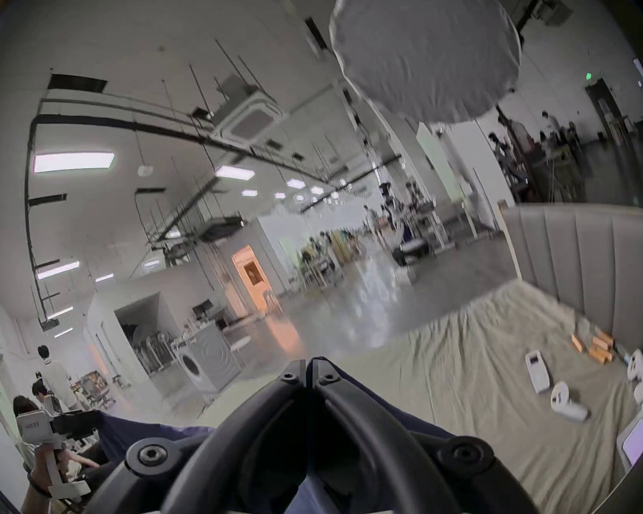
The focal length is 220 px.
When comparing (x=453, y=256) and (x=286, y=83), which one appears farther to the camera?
(x=286, y=83)

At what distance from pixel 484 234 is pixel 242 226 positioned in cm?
729.6

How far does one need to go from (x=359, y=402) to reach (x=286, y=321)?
4.82 metres

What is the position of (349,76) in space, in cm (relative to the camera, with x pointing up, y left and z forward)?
(85.5, -14.4, 83.6)

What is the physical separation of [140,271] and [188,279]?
186.3 centimetres

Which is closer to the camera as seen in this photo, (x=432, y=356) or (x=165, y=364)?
(x=432, y=356)

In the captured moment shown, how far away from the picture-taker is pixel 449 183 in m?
3.54

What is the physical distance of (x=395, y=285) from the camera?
335.1cm

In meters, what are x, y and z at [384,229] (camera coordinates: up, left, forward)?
(0.882, -1.996, 6.862)

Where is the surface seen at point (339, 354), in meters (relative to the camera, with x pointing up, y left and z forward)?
(-1.036, -0.204, 2.242)

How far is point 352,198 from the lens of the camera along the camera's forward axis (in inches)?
291.87

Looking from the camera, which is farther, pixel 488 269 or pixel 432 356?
pixel 488 269

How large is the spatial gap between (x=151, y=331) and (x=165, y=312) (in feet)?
2.90

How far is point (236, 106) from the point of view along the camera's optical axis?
2.58 m

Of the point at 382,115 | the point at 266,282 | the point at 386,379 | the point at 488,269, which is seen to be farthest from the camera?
the point at 266,282

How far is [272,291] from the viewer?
760.6 centimetres

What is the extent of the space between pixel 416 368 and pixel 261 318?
5863 mm

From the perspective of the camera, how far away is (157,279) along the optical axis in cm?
636.8

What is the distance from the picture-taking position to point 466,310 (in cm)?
91.9

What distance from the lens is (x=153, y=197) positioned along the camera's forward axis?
5.90m

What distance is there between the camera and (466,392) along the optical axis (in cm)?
51.2

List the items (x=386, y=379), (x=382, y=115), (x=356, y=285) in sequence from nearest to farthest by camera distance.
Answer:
(x=386, y=379) < (x=356, y=285) < (x=382, y=115)

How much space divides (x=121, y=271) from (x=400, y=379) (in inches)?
331.25
